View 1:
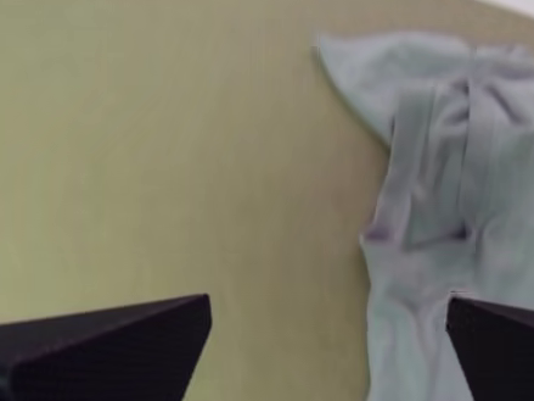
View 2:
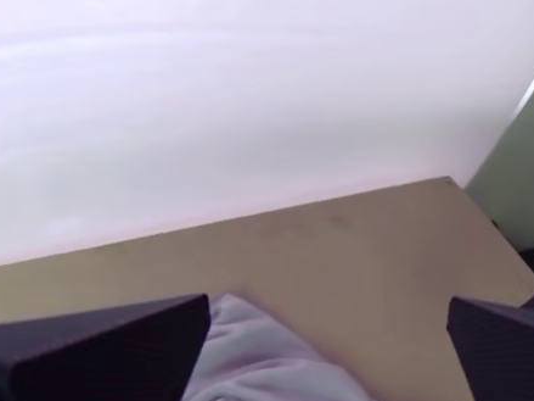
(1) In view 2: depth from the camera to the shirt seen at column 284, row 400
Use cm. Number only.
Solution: 36.4
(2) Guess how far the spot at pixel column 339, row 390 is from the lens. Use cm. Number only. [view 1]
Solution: 23.8
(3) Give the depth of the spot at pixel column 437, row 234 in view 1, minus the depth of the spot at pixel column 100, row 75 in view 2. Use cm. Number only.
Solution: -7.2
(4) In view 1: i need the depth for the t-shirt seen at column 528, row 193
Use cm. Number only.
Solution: 29.7
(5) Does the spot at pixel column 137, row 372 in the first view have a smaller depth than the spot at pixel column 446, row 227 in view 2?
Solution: yes
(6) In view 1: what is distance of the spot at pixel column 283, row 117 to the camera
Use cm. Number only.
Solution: 32.3
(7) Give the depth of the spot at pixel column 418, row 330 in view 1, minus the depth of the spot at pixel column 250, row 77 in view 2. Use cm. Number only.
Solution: -19.9
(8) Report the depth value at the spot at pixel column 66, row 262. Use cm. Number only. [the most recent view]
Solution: 44.9
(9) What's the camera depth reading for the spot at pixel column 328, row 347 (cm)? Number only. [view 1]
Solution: 25.0
